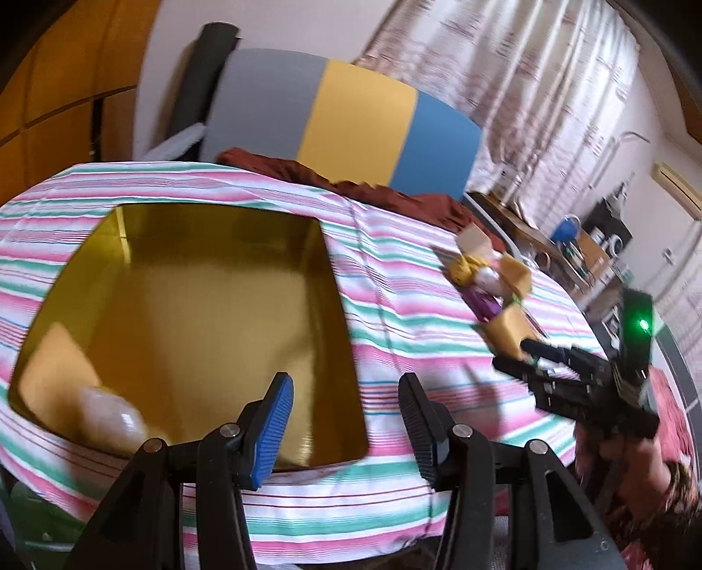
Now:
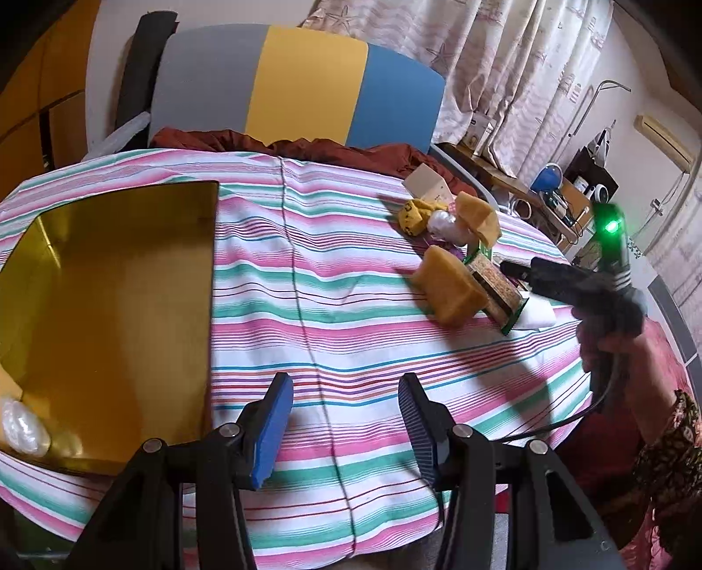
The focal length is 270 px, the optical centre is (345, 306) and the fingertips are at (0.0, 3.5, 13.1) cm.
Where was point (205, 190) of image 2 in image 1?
[305, 224]
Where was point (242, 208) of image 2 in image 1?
[330, 245]
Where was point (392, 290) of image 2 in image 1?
[452, 331]
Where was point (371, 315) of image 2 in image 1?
[439, 349]
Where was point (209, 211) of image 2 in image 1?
[303, 243]
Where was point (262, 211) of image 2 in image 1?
[346, 250]
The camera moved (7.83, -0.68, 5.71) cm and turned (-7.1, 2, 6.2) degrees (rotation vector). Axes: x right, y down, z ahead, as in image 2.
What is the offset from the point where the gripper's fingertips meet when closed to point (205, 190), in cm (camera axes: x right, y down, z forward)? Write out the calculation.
In image 1: (305, 224)
Lens distortion: too large to triangulate
Depth by eye ≈ 24.2 cm
Right of the camera ≈ -15.0 cm
Down from the camera ≈ -12.4 cm
Offset = (right, down, depth) − fingertips = (-15.0, -12.4, 24.2) − (0.0, 3.5, 13.1) = (-15.0, -15.9, 11.1) cm
Would closing now pinch that exact spot? no
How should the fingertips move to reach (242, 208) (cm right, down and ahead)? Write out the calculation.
In image 1: (330, 245)
Lens distortion: too large to triangulate
Depth by eye ≈ 28.7 cm
Right of the camera ≈ -12.1 cm
Down from the camera ≈ -11.5 cm
Offset = (right, down, depth) − fingertips = (-12.1, -11.5, 28.7) − (0.0, 3.5, 13.1) = (-12.1, -15.0, 15.6) cm
Would closing now pinch that exact spot? no
